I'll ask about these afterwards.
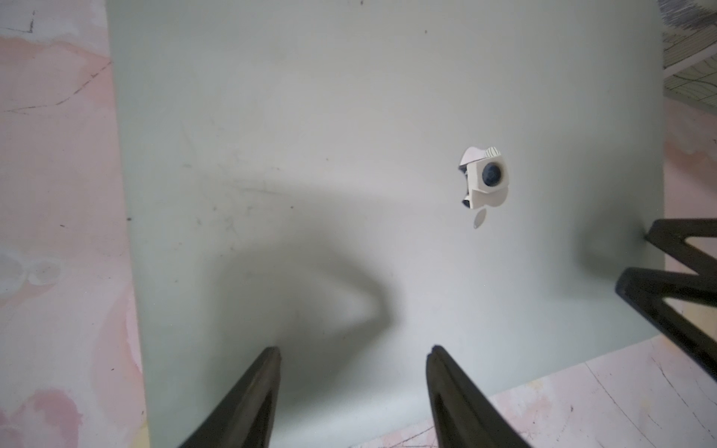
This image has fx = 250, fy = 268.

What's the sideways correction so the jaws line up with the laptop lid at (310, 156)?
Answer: Left 18 mm.
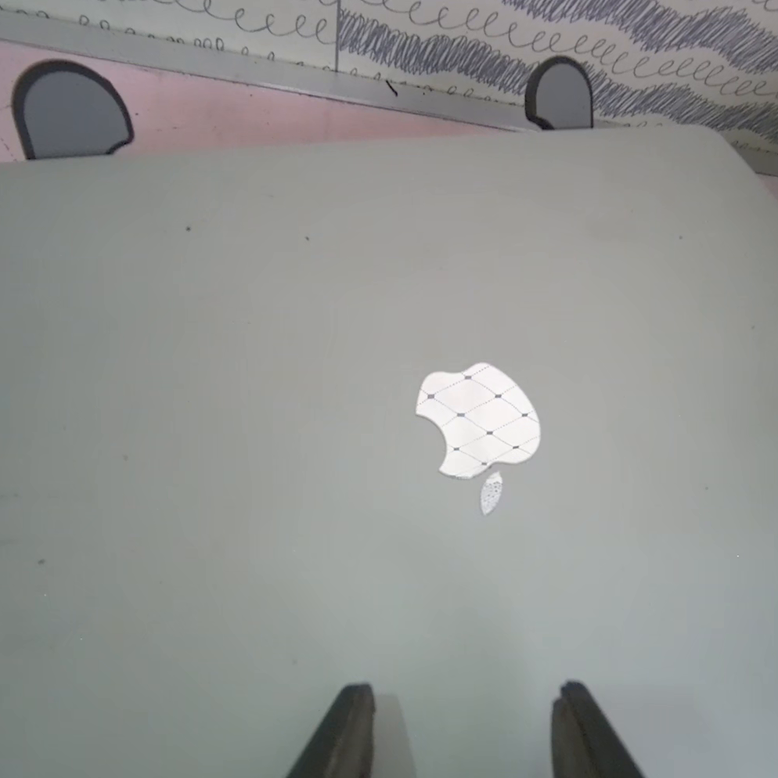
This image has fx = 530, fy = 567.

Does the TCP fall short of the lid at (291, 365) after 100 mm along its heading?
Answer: No.
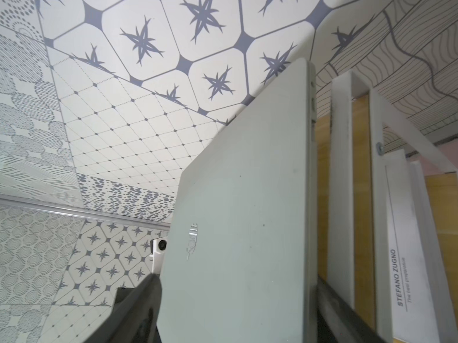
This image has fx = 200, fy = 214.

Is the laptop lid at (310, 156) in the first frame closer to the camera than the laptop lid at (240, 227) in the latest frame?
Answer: Yes.
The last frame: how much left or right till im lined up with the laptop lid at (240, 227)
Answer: Right 7 mm.
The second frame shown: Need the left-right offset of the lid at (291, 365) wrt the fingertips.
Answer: Left 44 mm.
